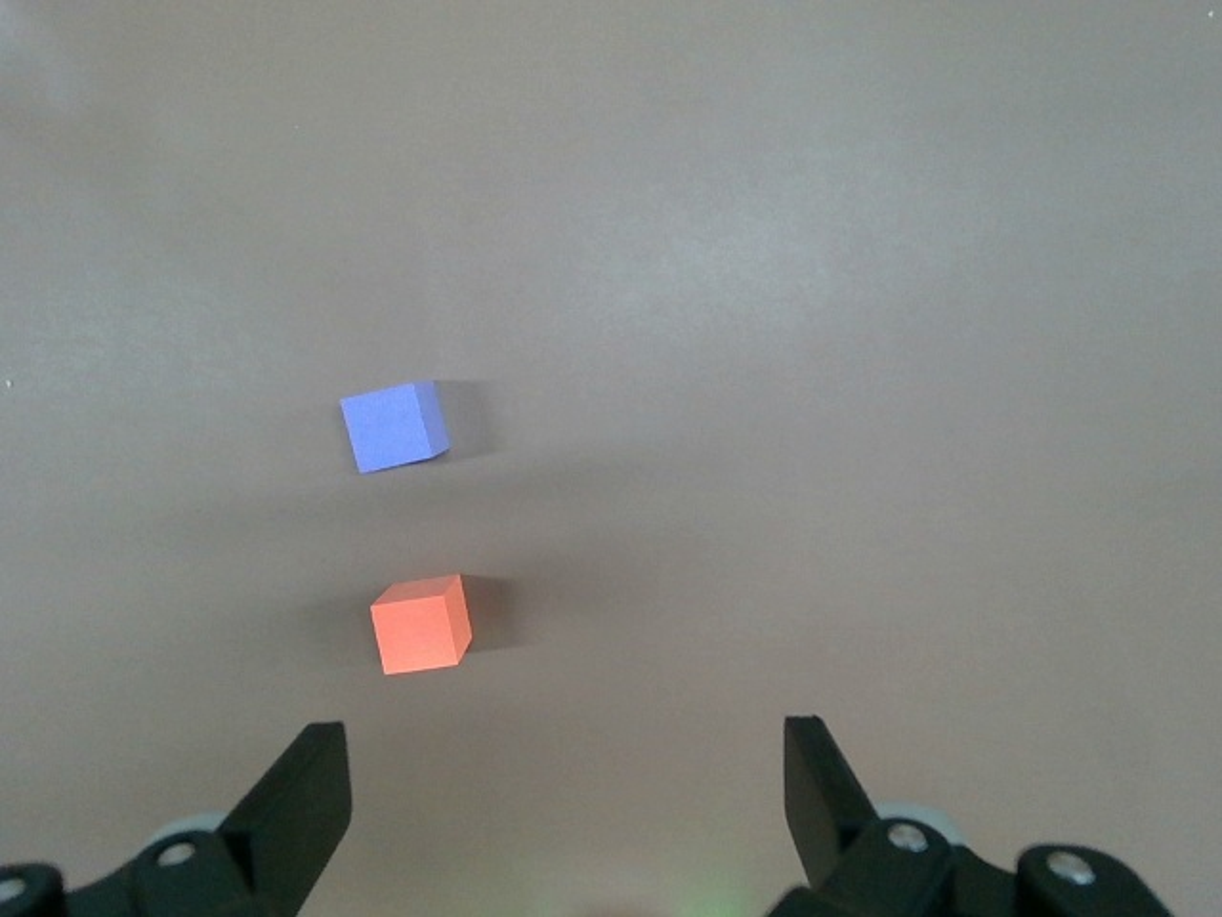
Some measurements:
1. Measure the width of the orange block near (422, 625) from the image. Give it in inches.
3.1 inches.
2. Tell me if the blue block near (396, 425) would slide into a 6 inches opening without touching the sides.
Yep.
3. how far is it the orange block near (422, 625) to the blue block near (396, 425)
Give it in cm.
16.7 centimeters.
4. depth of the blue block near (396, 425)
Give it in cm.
57.2 centimeters.
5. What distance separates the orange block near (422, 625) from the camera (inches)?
23.9 inches.
